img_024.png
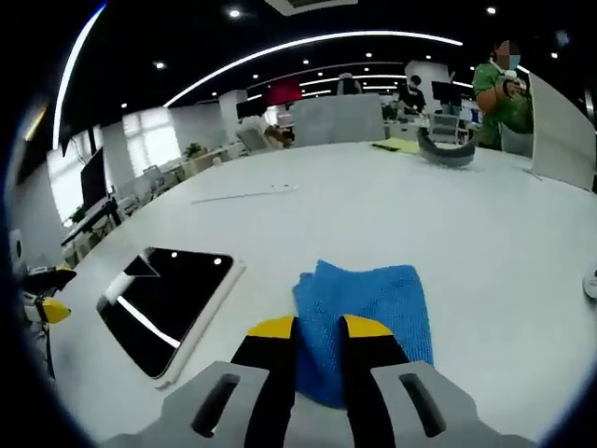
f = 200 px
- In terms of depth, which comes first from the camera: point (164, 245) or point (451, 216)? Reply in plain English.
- It's point (451, 216).
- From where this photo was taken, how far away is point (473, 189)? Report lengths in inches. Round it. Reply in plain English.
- About 11 in from the camera.
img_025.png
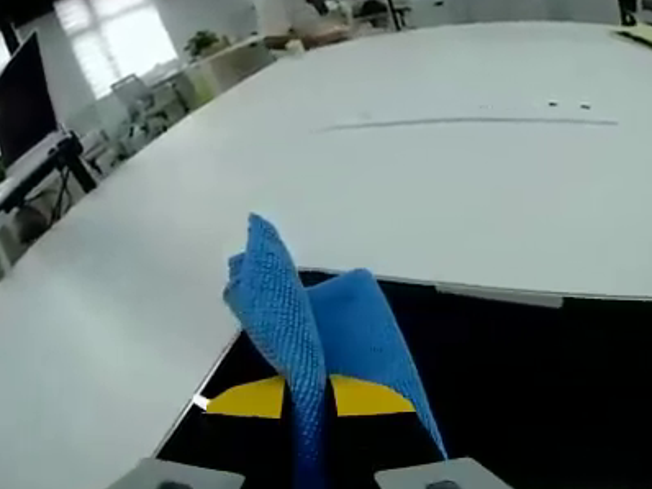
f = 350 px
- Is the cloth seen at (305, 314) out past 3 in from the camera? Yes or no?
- yes
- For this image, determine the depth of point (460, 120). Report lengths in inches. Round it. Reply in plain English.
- Somewhere near 11 in.
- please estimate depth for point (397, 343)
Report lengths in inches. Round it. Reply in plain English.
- About 5 in.
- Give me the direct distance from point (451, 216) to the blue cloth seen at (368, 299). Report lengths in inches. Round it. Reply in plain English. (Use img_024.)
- Straight line: 7 in.
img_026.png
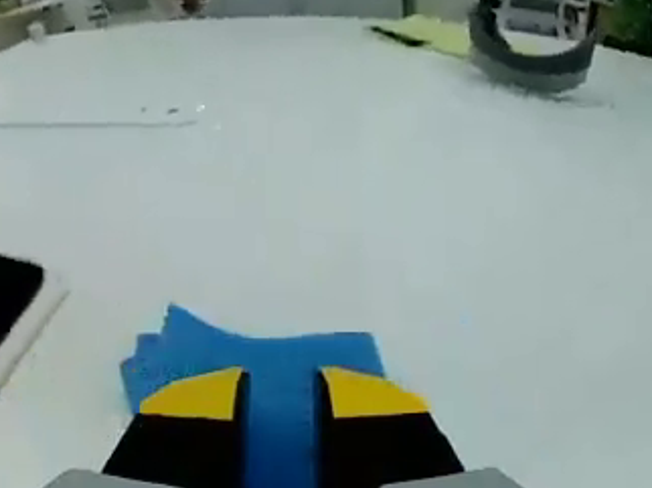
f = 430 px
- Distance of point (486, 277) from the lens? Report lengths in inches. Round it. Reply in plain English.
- About 8 in from the camera.
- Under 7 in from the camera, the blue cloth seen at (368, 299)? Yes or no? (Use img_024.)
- yes
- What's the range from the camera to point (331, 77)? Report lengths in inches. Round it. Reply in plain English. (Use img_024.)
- Close to 182 in.
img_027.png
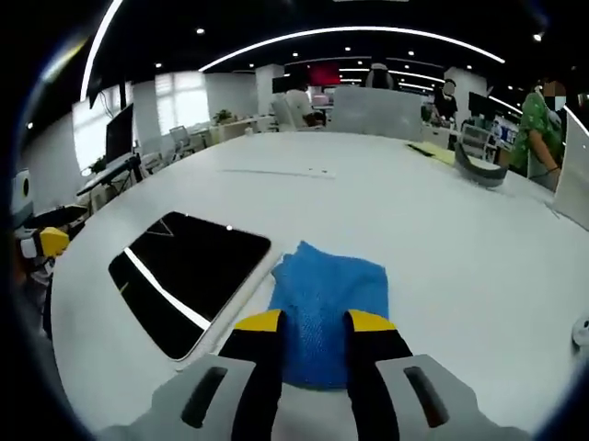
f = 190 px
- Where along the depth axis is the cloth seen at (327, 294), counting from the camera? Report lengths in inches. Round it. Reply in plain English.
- Close to 5 in.
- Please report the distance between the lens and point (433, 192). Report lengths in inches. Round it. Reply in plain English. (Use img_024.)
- That's 11 in.
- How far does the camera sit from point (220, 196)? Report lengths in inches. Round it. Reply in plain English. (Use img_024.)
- I'd estimate 17 in.
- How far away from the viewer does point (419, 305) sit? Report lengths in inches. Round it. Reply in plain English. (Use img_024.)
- It's 4 in away.
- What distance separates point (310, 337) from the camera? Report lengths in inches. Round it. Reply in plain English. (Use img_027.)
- 4 in.
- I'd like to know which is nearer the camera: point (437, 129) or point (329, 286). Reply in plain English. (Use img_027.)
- Point (329, 286), I think.
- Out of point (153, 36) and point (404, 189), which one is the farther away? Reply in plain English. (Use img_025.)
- Point (153, 36) is the more distant one.
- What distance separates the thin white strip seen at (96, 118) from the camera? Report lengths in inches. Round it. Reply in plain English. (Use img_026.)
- It's about 15 in away.
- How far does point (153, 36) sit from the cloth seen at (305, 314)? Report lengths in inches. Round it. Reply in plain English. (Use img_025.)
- Around 208 in, point to point.
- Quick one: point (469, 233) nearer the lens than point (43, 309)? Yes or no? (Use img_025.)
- yes
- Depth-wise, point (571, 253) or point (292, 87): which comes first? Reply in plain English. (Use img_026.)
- Looks like point (571, 253).
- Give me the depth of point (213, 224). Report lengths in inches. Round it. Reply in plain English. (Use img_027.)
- The camera is 9 in from point (213, 224).
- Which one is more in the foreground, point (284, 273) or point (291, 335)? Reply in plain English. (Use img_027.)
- It looks like point (291, 335) is nearer.
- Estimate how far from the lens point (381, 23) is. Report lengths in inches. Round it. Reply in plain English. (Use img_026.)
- That's 30 in.
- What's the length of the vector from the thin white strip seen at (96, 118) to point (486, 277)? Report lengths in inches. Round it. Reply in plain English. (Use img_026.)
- Around 15 in.
